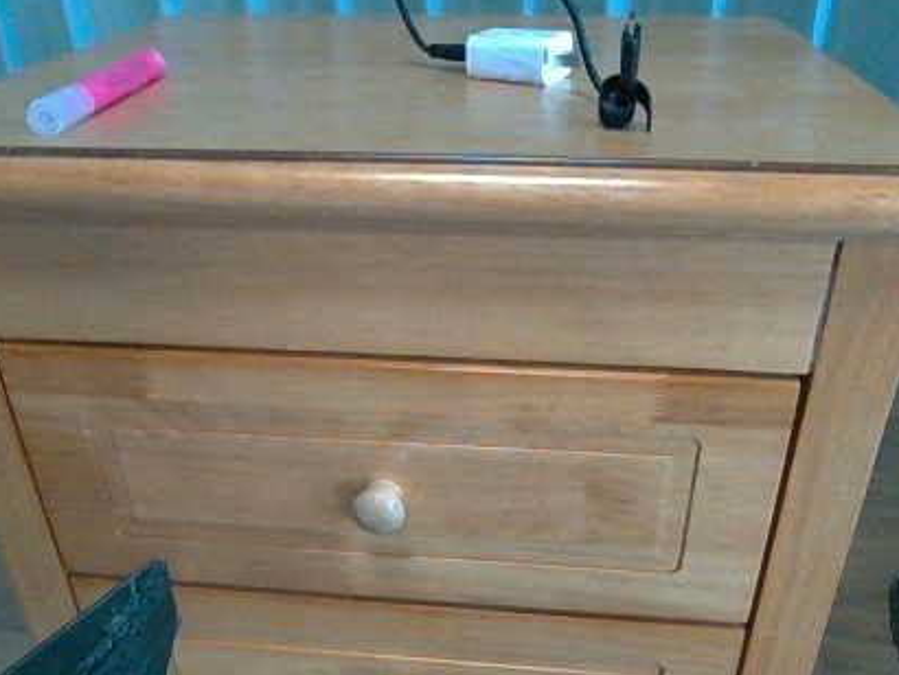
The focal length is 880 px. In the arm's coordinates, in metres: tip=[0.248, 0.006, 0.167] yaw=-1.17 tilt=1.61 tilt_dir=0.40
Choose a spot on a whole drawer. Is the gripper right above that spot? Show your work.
Whole drawer: pixel (183, 476)
Going straight down, the gripper lands: below the image
Offset right in the image ≈ -0.154 m
Offset up in the image ≈ 0.306 m
Image right, in the arm's axes = (cos(yaw), sin(yaw)) = (cos(-1.17), sin(-1.17)) = (0.390, -0.921)
Image up, in the arm's axes = (-sin(yaw), cos(yaw)) = (0.921, 0.390)
Move = offset right × image right + offset up × image up = -0.154 × (0.390, -0.921) + 0.306 × (0.921, 0.390) = (0.222, 0.261) m
Goal = tip + move = (0.248, 0.006) + (0.222, 0.261) = (0.470, 0.267) m
Length of the move = √(0.222² + 0.261²) = 0.343 m
Lined up (within 0.02 m)? 0.343 ≥ 0.02, so no
